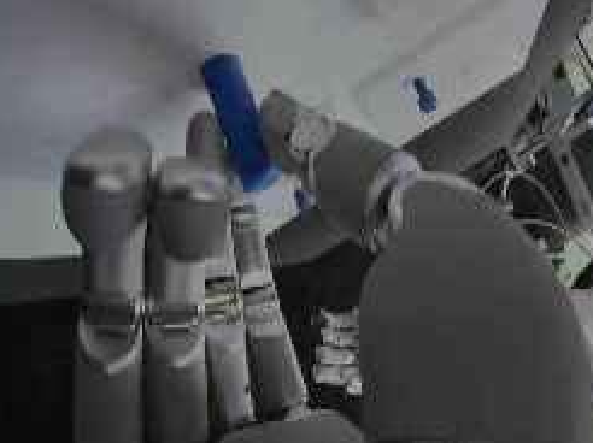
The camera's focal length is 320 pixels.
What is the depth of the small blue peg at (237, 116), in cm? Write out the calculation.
Real size ≈ 4.8 cm
Endpoints: (217, 54), (261, 189)
Size in the image = √((261 - 217)² + (189 - 54)²) = 142 px
Distance from the camera = focal length · real size / size in the image = 320 · 4.8 / 142 = 10.8 cm
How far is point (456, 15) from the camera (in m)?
0.169
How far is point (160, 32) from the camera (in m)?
0.100
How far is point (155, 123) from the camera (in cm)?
13.9
